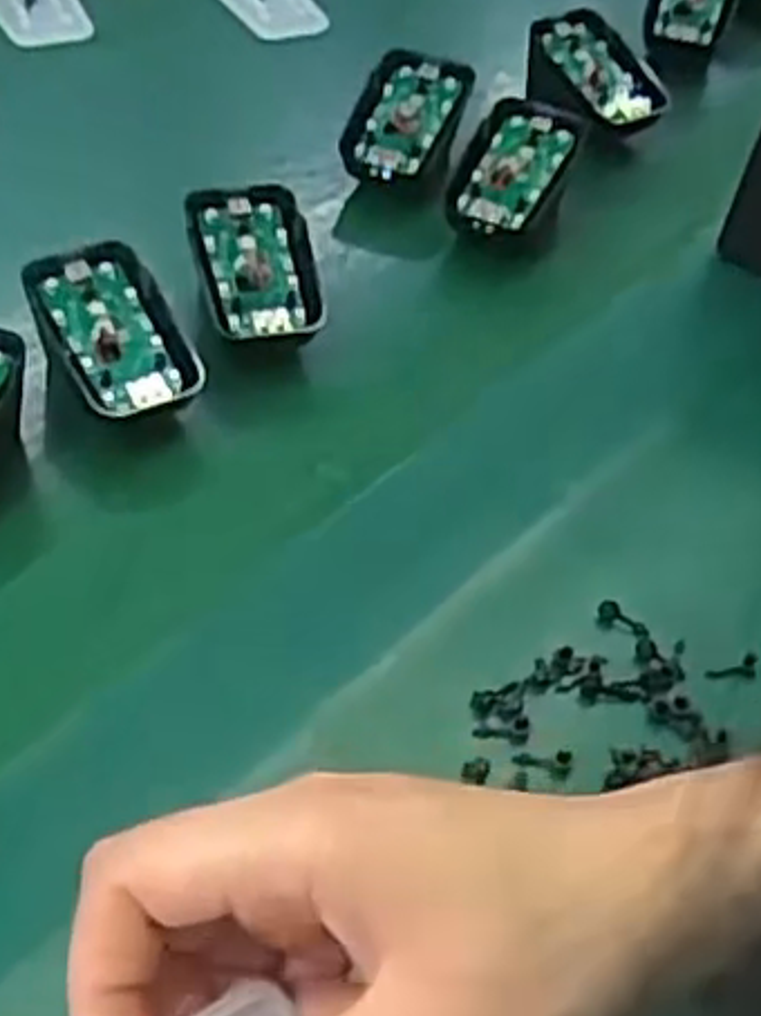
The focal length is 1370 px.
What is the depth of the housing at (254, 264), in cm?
51.8
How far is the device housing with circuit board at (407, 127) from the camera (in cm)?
60.5
